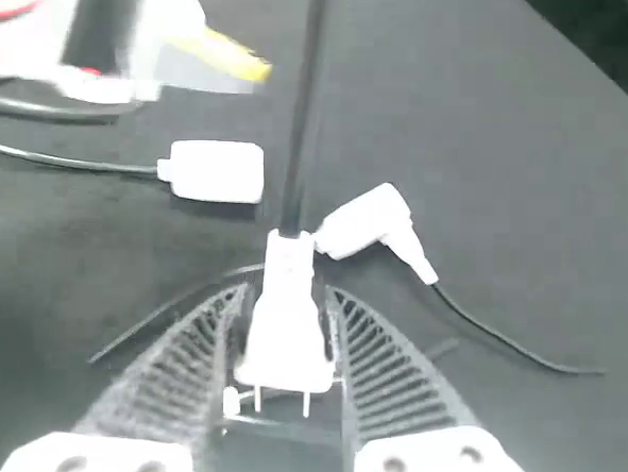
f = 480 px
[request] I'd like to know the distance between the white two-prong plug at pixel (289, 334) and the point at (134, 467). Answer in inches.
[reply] The Euclidean distance from the white two-prong plug at pixel (289, 334) to the point at (134, 467) measures 2.0 inches.
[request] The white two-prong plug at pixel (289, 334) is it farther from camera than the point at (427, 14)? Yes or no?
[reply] no
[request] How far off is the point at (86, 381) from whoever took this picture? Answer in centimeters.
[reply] The distance from the camera to the point at (86, 381) is 23.2 centimeters.
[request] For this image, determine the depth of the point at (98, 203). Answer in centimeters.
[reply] From where the picture was taken, the point at (98, 203) is about 26.5 centimeters away.
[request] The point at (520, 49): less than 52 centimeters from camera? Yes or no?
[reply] yes
